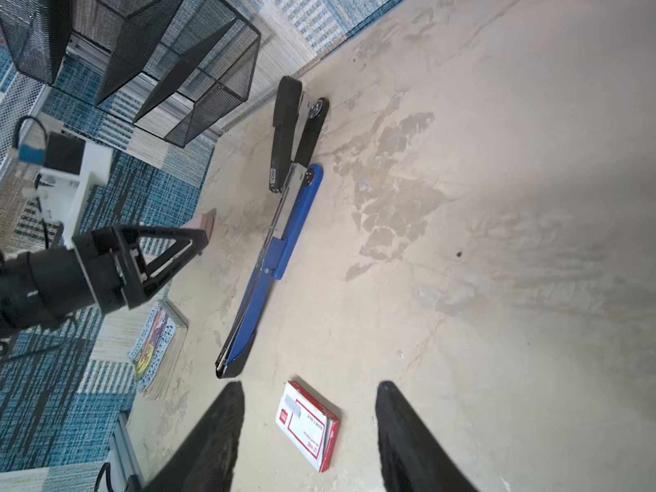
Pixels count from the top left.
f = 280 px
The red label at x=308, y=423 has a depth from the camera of 25.1 cm.
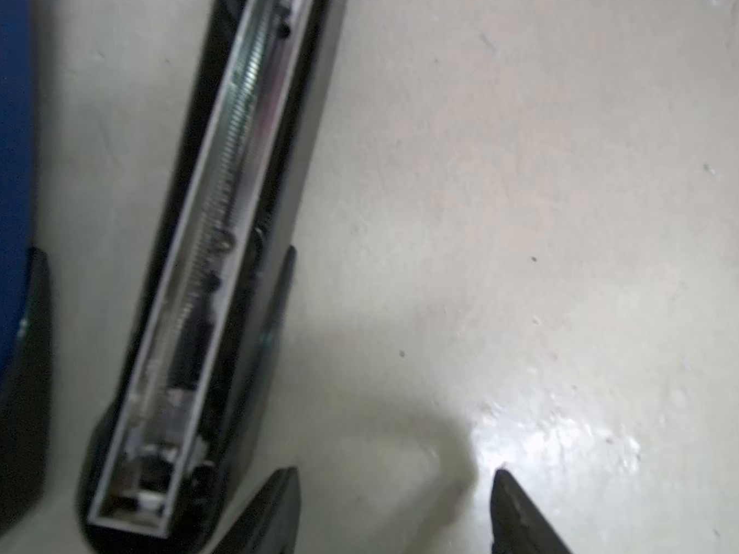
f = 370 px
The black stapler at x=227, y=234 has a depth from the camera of 7.5 cm.
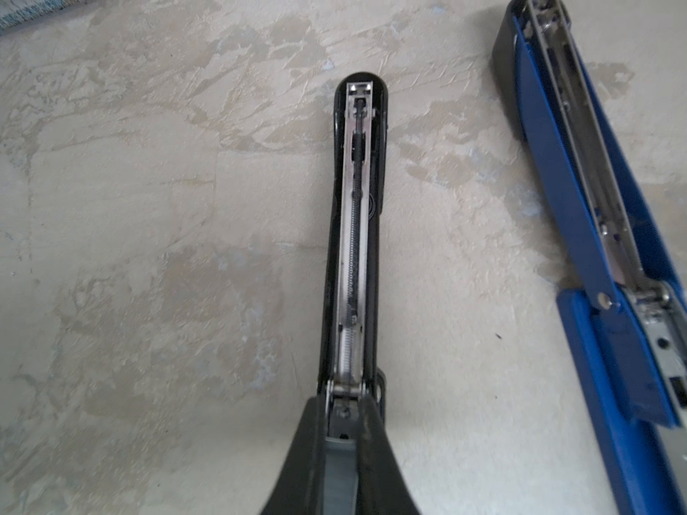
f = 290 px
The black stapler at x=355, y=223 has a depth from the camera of 13.2 cm.
